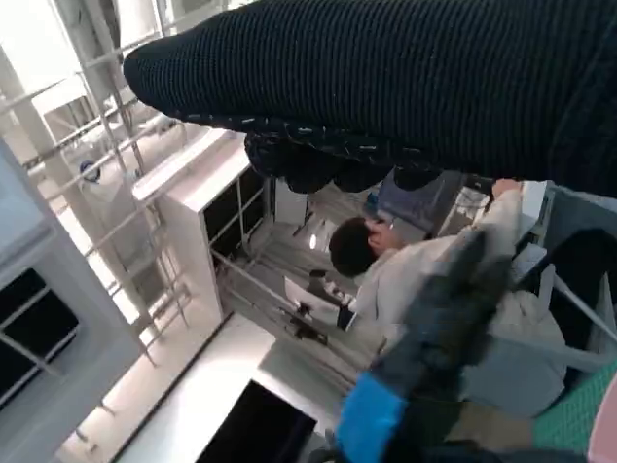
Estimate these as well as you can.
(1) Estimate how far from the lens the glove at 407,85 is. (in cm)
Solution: approximately 6.6 cm
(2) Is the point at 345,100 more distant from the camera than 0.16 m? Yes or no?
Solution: no
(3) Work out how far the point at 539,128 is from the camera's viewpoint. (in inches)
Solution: approximately 2.4 in
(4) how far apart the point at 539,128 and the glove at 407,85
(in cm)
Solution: approximately 2.2 cm
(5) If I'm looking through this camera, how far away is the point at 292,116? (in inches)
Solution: approximately 3.0 in
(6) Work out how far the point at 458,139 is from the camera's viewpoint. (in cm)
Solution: approximately 6.6 cm
